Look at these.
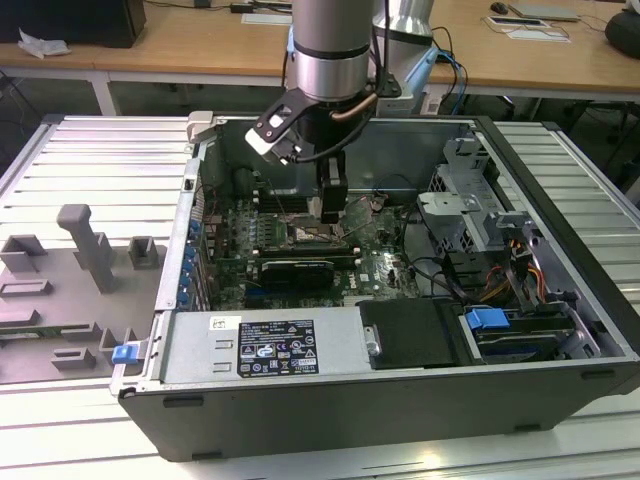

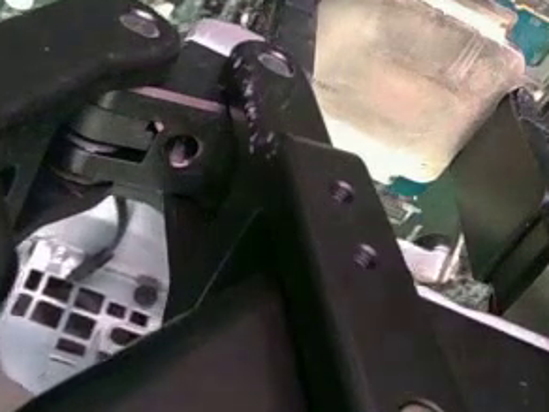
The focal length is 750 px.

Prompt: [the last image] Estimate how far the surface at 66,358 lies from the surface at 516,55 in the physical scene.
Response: 22.1 cm

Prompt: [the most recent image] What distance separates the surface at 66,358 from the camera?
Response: 29.9 cm

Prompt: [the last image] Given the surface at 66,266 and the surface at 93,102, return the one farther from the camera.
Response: the surface at 66,266

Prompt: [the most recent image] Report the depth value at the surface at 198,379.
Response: 6.7 cm

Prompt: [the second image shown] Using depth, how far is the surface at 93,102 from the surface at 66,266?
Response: 23.5 cm

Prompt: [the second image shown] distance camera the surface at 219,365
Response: 6.9 cm

